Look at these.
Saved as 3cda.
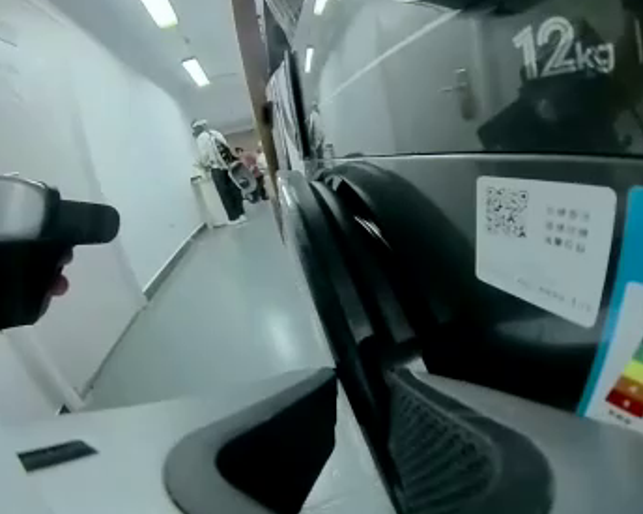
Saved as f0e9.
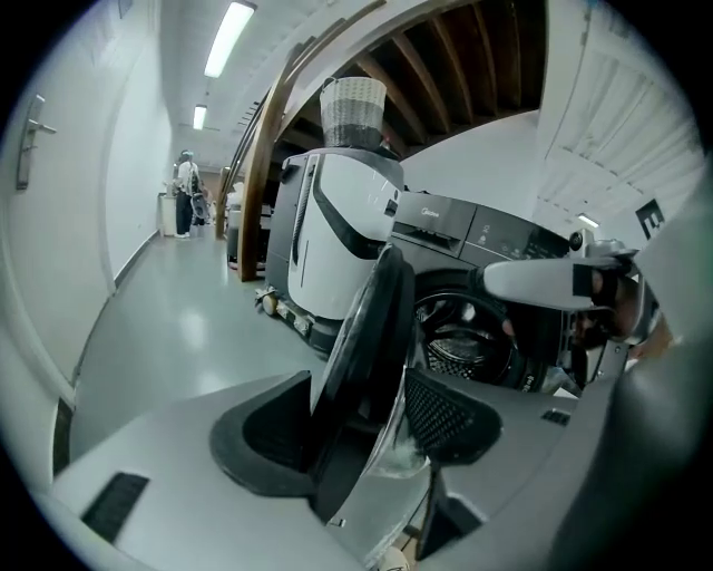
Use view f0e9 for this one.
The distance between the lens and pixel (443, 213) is 36 centimeters.
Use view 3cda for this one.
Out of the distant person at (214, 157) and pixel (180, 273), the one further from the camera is the distant person at (214, 157).
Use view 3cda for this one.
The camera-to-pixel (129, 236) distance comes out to 207 centimeters.
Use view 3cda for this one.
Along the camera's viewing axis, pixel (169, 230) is 286 centimeters out.
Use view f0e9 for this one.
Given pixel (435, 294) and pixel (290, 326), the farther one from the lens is pixel (290, 326).
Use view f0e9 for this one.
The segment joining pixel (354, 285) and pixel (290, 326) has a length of 58 centimeters.
